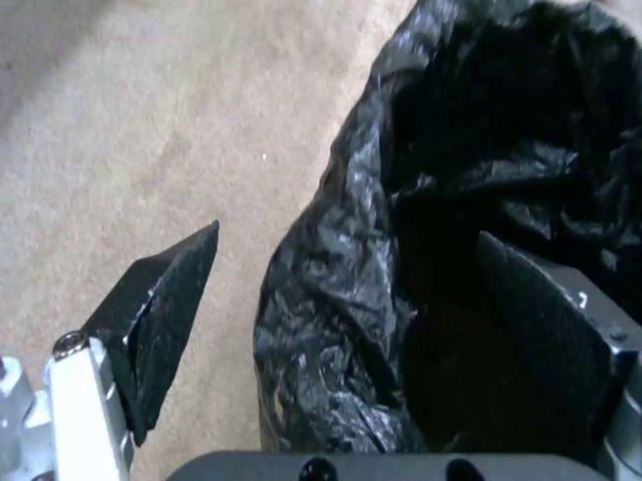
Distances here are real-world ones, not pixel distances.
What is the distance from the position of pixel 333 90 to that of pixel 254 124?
131mm

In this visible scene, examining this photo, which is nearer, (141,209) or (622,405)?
(622,405)

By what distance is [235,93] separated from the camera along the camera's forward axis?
0.44 m

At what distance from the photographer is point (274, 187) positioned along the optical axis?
0.41 m

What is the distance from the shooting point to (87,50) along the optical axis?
400mm

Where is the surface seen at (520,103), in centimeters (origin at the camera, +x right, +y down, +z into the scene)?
(11.8, -6.0, 19.0)

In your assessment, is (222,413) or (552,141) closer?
(552,141)

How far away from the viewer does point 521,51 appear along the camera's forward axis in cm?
17.5

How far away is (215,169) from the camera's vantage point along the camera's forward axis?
15.65 inches

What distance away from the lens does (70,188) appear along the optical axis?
1.135ft

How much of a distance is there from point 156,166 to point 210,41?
0.546 feet

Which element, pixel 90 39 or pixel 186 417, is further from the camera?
pixel 90 39

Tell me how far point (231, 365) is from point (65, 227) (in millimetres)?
201

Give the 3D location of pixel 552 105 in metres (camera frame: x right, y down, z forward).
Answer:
(0.136, -0.059, 0.189)

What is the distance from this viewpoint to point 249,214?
39.1cm

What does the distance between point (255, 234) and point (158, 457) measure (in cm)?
19.2

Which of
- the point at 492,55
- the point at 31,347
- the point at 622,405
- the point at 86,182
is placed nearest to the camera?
the point at 622,405

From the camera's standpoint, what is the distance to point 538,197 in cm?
20.7

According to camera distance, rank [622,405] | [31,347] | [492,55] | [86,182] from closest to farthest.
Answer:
[622,405], [492,55], [31,347], [86,182]

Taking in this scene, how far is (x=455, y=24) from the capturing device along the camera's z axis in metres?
0.16

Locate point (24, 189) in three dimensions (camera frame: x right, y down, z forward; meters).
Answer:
(-0.305, -0.039, 0.334)

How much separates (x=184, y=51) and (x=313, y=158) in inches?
8.06

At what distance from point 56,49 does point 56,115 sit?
73mm
